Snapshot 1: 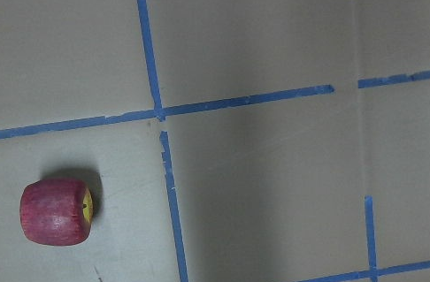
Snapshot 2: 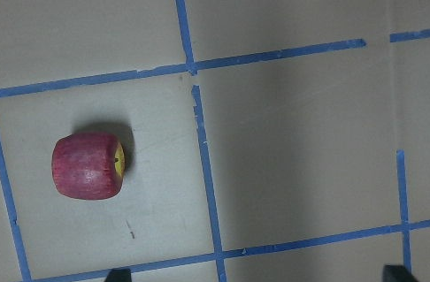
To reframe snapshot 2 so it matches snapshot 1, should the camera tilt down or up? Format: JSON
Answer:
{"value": "up"}
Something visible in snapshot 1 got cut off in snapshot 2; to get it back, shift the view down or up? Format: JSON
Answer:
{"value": "up"}
